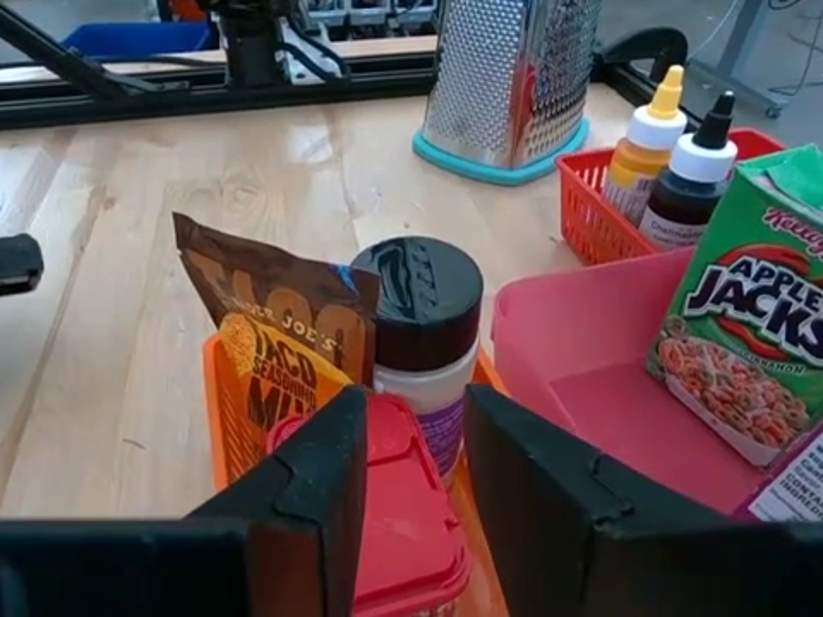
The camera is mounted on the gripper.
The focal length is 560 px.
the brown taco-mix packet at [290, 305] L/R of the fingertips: left
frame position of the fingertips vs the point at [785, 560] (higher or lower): higher
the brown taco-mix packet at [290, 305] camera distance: 177 millimetres
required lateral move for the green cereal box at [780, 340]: right
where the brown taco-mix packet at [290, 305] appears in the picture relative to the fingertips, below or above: above
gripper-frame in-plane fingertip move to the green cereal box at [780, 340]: 158 millimetres to the right, then 32 millimetres down
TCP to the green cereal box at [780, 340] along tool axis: 107 millimetres
